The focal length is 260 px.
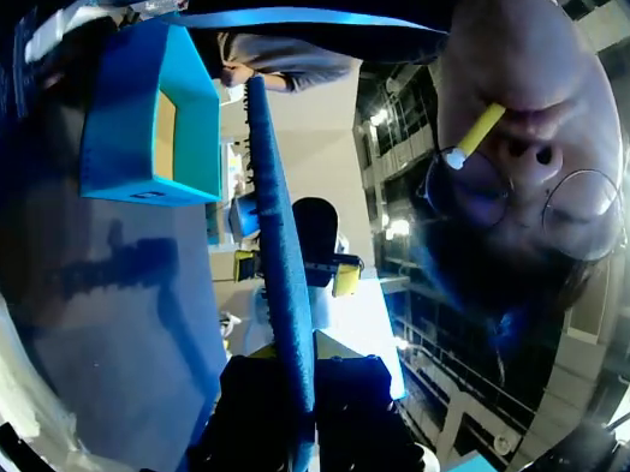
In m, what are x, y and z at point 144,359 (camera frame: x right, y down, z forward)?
(-0.327, 0.241, 0.368)

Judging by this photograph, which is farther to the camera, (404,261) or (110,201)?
(404,261)

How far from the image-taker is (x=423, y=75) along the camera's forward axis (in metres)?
4.057

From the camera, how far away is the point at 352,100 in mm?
2389

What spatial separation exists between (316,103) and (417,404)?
6.452 meters

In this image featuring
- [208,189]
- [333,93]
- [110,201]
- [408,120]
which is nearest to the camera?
[110,201]

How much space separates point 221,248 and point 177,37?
1497 mm

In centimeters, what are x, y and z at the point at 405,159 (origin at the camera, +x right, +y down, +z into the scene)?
(199.6, -168.2, 516.1)

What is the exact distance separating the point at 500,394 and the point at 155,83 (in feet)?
17.764

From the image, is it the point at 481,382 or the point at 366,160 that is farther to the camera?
the point at 366,160

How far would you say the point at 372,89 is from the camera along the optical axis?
558.4 centimetres

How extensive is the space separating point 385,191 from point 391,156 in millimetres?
878

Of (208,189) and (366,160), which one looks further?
(366,160)

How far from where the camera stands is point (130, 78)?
23.8 centimetres

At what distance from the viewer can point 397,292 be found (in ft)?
18.887

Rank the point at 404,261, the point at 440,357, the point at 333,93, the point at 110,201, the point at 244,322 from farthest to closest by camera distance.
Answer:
the point at 404,261
the point at 440,357
the point at 333,93
the point at 244,322
the point at 110,201

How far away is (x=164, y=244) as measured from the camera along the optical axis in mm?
541

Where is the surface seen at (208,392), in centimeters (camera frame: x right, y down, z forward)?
(-34.4, 51.1, 66.4)

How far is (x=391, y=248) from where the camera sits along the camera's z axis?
5915 millimetres

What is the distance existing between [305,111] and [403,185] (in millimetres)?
3583

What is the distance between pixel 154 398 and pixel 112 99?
53.7 centimetres

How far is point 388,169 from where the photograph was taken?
5.816 meters

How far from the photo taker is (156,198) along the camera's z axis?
1.370 ft
